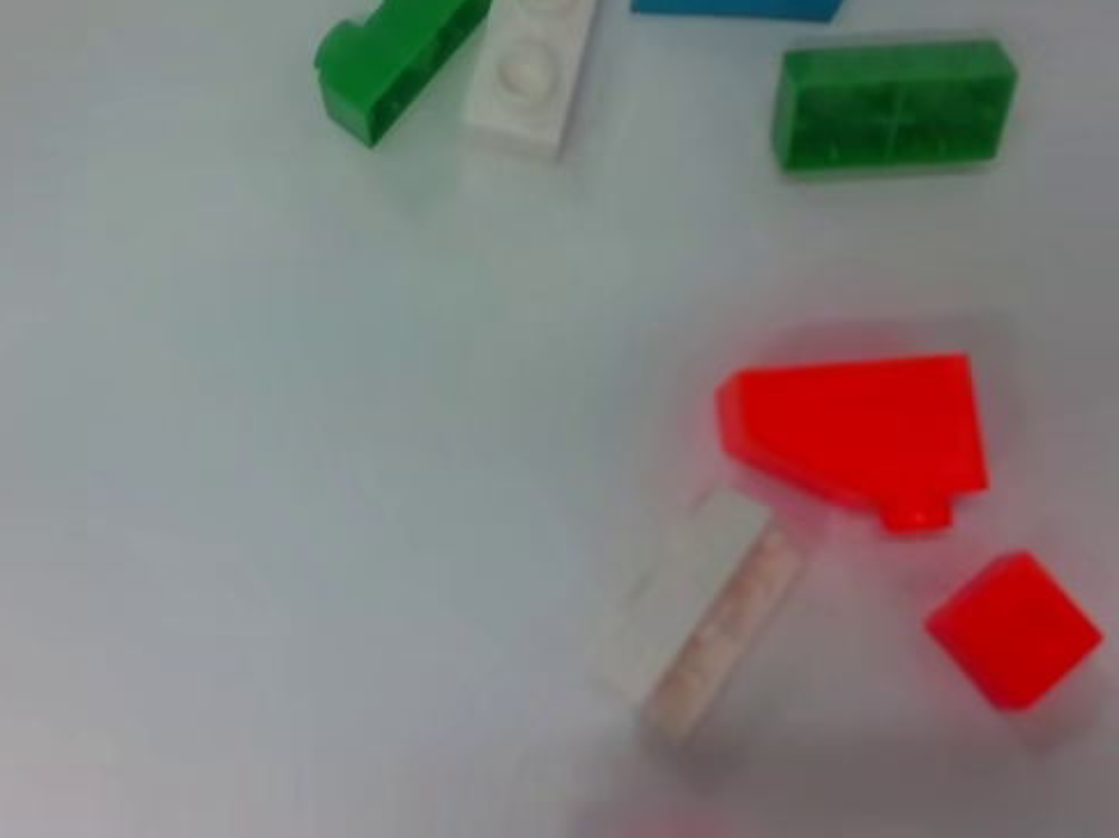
Input: Calculate the distance from the green block @ <889, 104> to the red block @ <857, 431>. Answer in inches.
Output: 1.9 inches
Input: What would you say the width of the green block @ <889, 104> is? Answer in inches.
Output: 0.8 inches
Input: Figure out the length of the green block @ <889, 104>. Answer in inches.
Output: 1.3 inches
